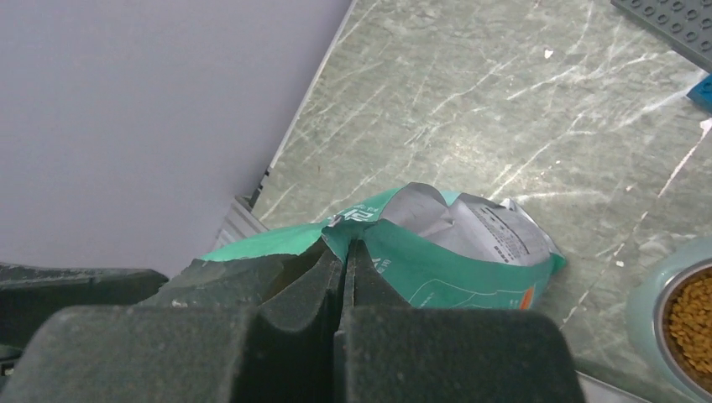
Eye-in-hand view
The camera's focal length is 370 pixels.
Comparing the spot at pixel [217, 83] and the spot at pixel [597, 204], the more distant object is the spot at pixel [217, 83].
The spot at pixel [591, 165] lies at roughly 16.1 inches from the camera.
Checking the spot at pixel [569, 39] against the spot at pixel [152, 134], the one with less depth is the spot at pixel [569, 39].
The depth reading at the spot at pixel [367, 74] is 22.8 inches.
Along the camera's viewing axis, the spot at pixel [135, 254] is 24.4 inches out.
